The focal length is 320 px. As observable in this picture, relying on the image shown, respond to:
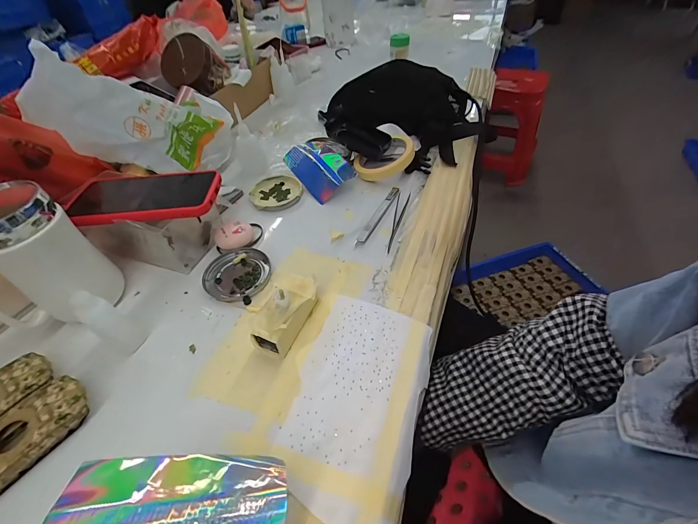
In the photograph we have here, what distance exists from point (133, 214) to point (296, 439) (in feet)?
0.96

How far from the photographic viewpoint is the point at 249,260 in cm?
40.2

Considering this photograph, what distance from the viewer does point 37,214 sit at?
28.9 centimetres

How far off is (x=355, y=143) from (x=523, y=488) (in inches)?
19.67

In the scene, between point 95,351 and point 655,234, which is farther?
point 655,234

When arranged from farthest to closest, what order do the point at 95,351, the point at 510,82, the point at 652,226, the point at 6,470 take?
1. the point at 510,82
2. the point at 652,226
3. the point at 95,351
4. the point at 6,470

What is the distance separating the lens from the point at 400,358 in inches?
11.84

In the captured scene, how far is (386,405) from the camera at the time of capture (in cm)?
27.1

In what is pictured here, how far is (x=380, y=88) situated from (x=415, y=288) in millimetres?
453

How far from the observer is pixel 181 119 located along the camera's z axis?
0.45 meters

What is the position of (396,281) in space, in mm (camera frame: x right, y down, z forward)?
(55, 22, 364)

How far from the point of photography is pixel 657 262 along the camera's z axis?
1.55m

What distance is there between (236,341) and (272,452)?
0.12 meters

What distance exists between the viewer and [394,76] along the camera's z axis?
60.2 centimetres

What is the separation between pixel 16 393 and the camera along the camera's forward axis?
0.915 ft

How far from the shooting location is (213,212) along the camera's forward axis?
0.42 metres

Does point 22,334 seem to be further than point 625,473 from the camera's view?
Yes

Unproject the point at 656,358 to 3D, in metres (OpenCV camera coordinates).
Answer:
(0.212, 0.066, 0.217)

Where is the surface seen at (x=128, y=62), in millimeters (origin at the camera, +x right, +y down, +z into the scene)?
(-418, -379, 598)

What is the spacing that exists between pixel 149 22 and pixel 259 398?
2.383 feet

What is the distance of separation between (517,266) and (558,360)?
1.12 m

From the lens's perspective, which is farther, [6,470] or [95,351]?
[95,351]

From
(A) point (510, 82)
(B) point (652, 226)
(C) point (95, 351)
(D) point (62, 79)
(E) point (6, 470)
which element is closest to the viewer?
(E) point (6, 470)
